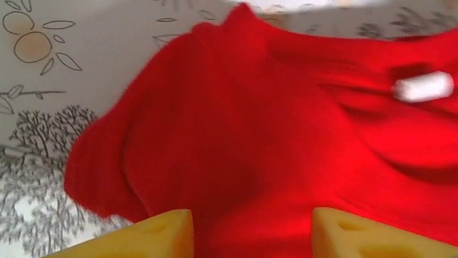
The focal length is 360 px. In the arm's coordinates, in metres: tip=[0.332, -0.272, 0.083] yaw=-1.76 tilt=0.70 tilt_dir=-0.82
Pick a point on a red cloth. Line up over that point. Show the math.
Red cloth: pixel (252, 149)
Spot straight below the gripper: (216, 205)
Error right in the picture ≈ 0.013 m
Error up in the picture ≈ 0.018 m
Picture right, in the arm's axes = (cos(yaw), sin(yaw)) = (cos(-1.76), sin(-1.76)) = (-0.188, -0.982)
Picture up, in the arm's axes = (-sin(yaw), cos(yaw)) = (0.982, -0.188)
Move = error right * picture right + error up * picture up = 0.013 * (-0.188, -0.982) + 0.018 * (0.982, -0.188) = (0.015, -0.016) m
Goal = tip + move = (0.332, -0.272) + (0.015, -0.016) = (0.347, -0.288) m
Distance to move = sqrt(0.015^2 + (-0.016)^2) = 0.022 m
Already lined up (within 0.02 m)? 0.022 >= 0.02, so no
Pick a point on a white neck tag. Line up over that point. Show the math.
White neck tag: pixel (424, 87)
Spot straight below the gripper: (216, 205)
Error right in the picture ≈ 0.092 m
Error up in the picture ≈ 0.041 m
Picture right, in the arm's axes = (cos(yaw), sin(yaw)) = (cos(-1.76), sin(-1.76)) = (-0.188, -0.982)
Picture up, in the arm's axes = (-sin(yaw), cos(yaw)) = (0.982, -0.188)
Move = error right * picture right + error up * picture up = 0.092 * (-0.188, -0.982) + 0.041 * (0.982, -0.188) = (0.023, -0.098) m
Goal = tip + move = (0.332, -0.272) + (0.023, -0.098) = (0.355, -0.370) m
Distance to move = sqrt(0.023^2 + (-0.098)^2) = 0.101 m
Already lined up (within 0.02 m)? 0.101 >= 0.02, so no
